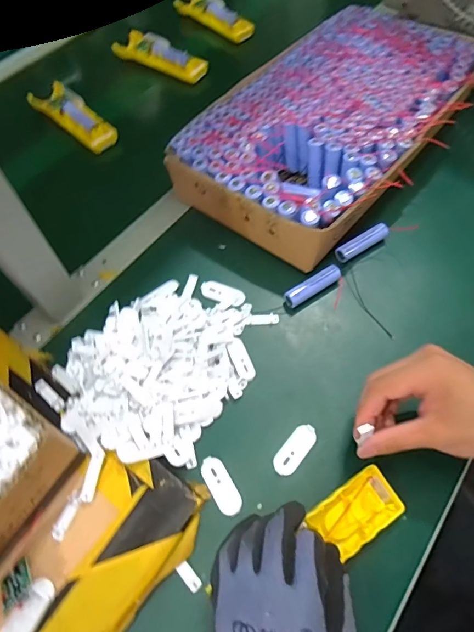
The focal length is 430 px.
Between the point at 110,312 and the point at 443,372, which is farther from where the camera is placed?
the point at 110,312

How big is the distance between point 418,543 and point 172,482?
20.6 centimetres

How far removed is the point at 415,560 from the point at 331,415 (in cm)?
13.1

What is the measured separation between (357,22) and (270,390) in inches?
21.54

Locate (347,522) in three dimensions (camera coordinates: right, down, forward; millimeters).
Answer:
(89, 166, 345)

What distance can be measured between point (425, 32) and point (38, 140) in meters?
0.586

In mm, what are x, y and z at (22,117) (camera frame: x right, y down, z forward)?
(-319, -295, 639)

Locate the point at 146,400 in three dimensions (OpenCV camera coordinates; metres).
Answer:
(-0.081, 0.076, 0.386)

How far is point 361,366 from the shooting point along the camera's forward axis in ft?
1.424

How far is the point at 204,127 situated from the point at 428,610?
580 mm

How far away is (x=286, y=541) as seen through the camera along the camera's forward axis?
289mm

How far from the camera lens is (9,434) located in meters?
0.326

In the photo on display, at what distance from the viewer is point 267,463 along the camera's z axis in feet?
1.245

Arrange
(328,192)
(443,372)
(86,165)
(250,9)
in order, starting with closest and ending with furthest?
(443,372), (328,192), (86,165), (250,9)

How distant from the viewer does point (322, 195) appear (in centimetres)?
44.7

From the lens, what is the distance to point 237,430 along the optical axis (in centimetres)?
39.7

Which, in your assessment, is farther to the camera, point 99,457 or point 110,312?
point 110,312

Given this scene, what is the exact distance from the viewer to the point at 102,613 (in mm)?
320

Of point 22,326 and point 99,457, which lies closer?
point 99,457

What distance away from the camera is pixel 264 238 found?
0.482 m

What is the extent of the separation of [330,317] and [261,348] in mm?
84

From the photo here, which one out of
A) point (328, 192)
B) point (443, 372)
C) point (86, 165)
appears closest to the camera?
point (443, 372)

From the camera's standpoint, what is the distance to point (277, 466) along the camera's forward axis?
378 mm
